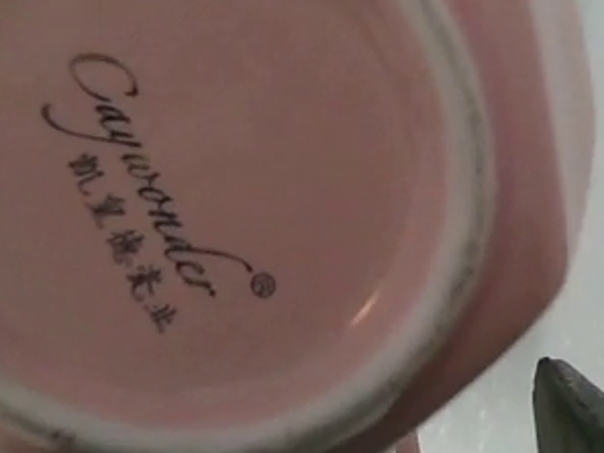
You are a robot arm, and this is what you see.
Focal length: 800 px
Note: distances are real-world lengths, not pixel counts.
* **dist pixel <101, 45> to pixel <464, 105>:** 3.2 centimetres
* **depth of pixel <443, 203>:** 6.2 centimetres
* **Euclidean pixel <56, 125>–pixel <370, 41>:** 3.0 centimetres
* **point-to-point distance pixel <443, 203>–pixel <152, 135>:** 2.7 centimetres
